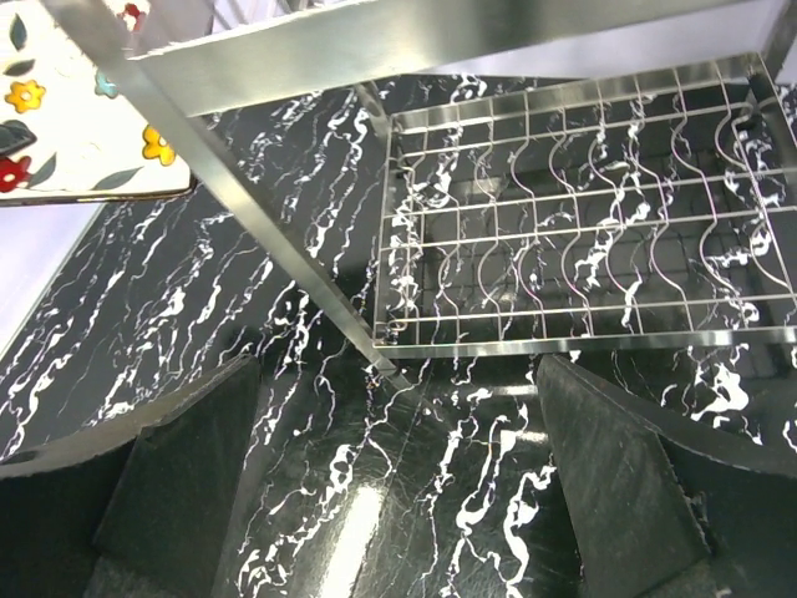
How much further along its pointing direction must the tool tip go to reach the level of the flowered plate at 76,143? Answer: The flowered plate at 76,143 is 29.1 centimetres ahead.
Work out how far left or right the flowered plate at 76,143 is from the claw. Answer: My estimate is 27.7 centimetres left.
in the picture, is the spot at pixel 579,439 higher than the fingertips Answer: No.
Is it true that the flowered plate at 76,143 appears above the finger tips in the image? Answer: Yes.
